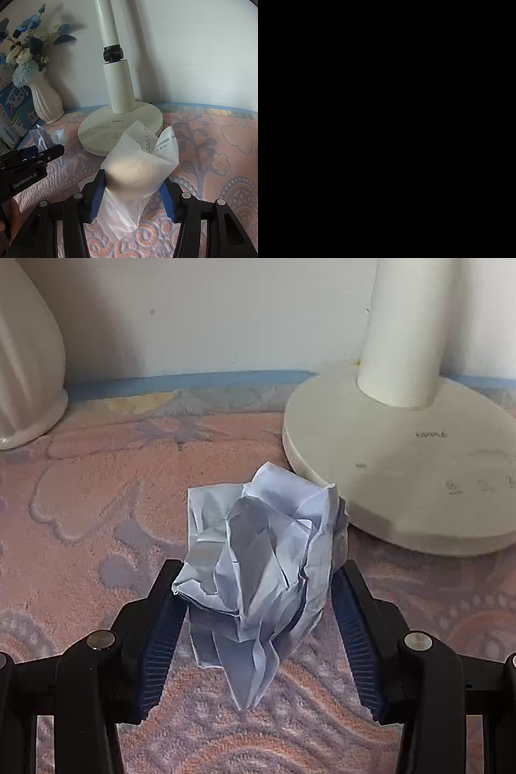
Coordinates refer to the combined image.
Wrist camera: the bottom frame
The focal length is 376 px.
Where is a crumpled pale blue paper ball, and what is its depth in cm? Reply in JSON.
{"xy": [262, 553], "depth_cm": 9.1}
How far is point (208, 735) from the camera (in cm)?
10.1
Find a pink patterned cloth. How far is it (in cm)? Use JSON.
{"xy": [16, 614], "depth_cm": 12.5}
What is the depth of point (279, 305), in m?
0.243
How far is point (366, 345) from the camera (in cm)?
20.6
